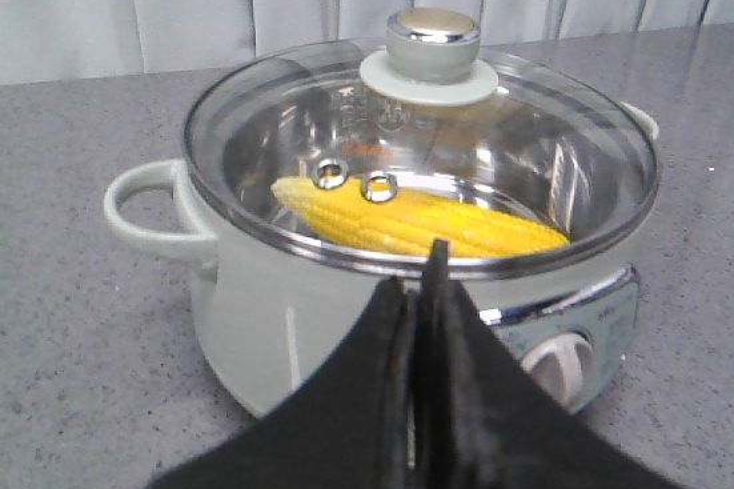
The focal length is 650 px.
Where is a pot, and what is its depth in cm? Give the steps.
Location: (268, 313)
Edges: (105, 216), (652, 209)
Apparent span = sqrt((652 - 105)^2 + (216 - 209)^2) = 547 px
Actual span: about 24.0 cm
Distance = focal length * actual span / apparent span = 650 * 24.0 / 547 = 28.5 cm
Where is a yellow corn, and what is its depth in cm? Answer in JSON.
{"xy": [414, 224], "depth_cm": 34.2}
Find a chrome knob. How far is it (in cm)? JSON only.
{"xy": [433, 36], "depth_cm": 29.6}
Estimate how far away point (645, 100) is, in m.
0.73
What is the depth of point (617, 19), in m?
0.93
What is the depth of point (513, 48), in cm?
84.4
